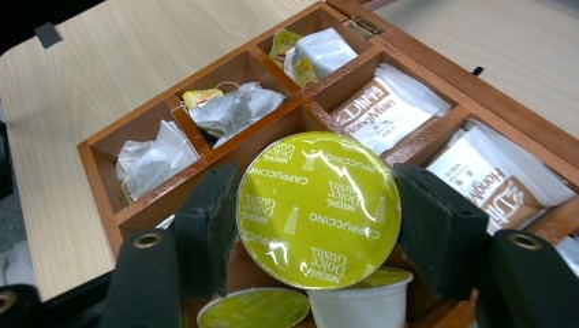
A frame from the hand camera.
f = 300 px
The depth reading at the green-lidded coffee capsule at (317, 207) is 0.08 m.
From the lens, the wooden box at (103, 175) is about 0.17 m away.
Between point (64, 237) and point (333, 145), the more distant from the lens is point (64, 237).
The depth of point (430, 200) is 0.07 m.
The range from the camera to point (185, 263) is 0.07 m.
